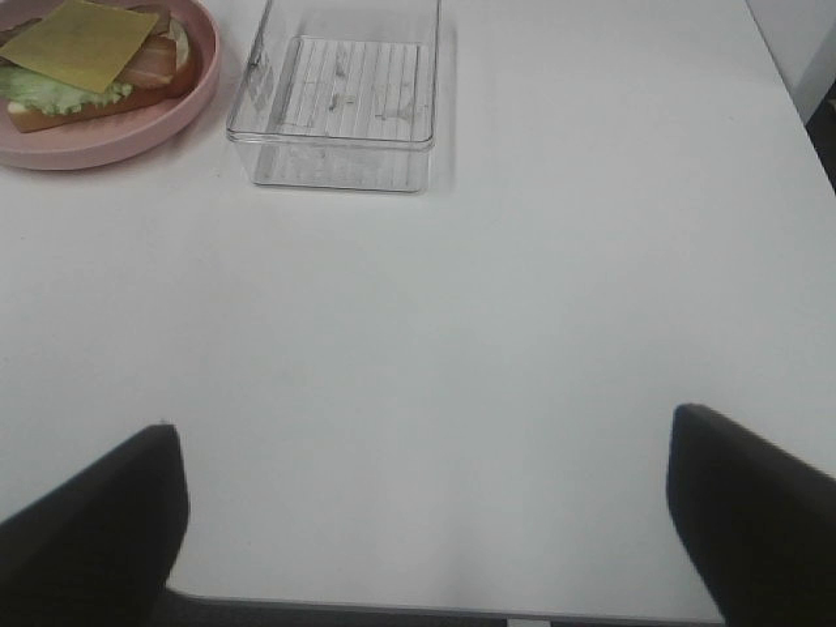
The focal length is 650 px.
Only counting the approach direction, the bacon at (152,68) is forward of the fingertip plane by 40.7 centimetres.
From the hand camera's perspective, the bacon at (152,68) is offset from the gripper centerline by 5.2 centimetres up.
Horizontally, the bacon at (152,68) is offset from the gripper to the left.
